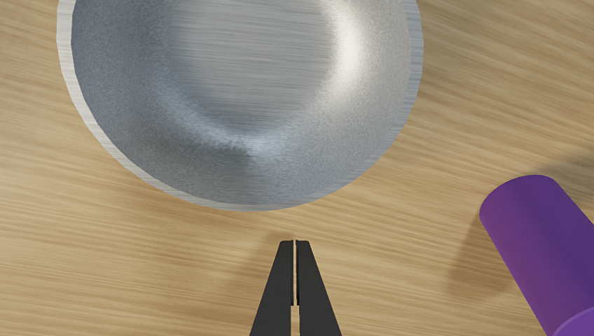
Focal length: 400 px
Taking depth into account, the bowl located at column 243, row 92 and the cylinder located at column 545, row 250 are 11.2 cm apart.
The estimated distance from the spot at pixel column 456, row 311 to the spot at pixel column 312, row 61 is 16.9 cm.
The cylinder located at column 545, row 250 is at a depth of 13.3 cm.
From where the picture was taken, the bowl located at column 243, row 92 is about 12.3 cm away.
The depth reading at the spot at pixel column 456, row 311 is 21.7 cm.
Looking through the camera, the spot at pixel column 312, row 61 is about 11.8 cm away.
